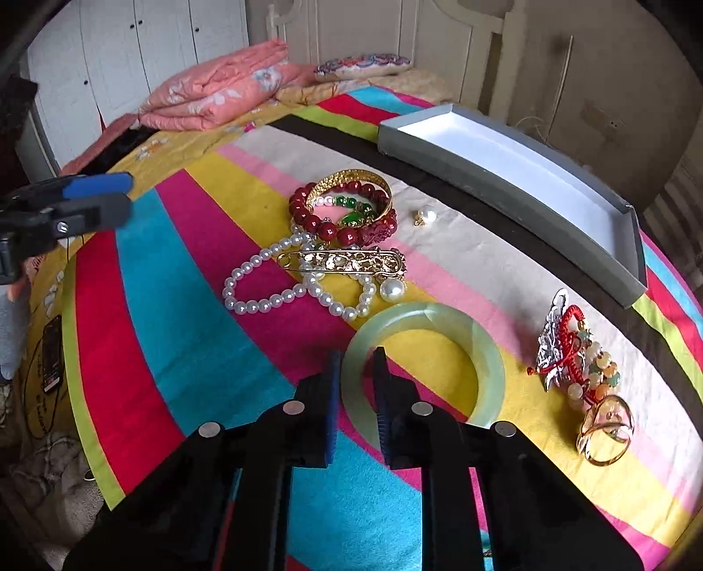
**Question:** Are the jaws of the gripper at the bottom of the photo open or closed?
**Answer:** Slightly open

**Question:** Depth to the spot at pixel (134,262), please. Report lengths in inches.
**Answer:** 7.1

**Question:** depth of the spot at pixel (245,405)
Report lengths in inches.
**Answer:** 4.7

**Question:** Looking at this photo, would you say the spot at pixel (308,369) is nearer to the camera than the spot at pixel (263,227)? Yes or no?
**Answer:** Yes

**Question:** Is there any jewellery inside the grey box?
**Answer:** No, none can be seen in it.

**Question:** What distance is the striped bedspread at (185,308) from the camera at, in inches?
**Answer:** 6.0

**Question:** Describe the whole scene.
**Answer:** Various pieces of jewellery, including bangles and beaded strings, are spread on a brightly striped cloth, with a shallow grey box with a white inside near the back. A black gripper reaches in from the bottom edge, and part of another device shows at the left. Behind the cloth are a folded pink quilt, a pillow, a pale headboard and white cupboard doors.

